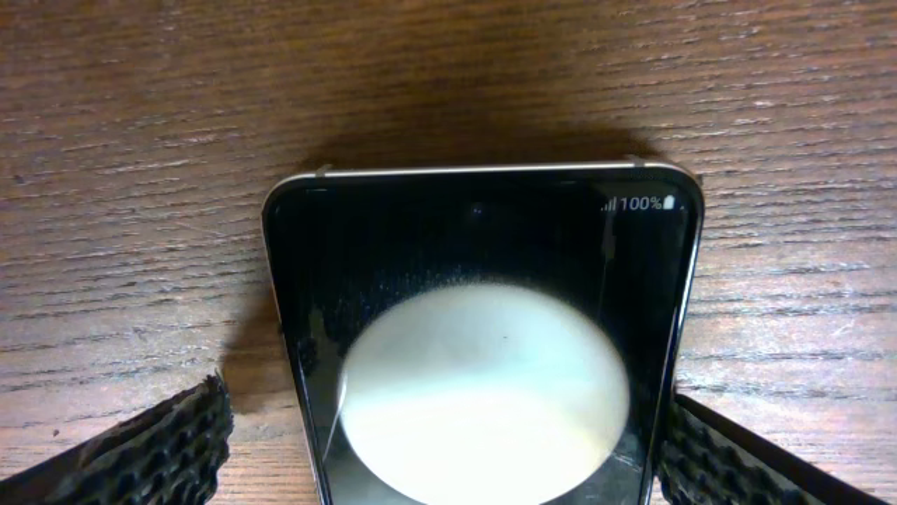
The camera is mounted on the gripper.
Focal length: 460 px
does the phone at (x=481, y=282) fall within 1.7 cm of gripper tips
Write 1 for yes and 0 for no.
0
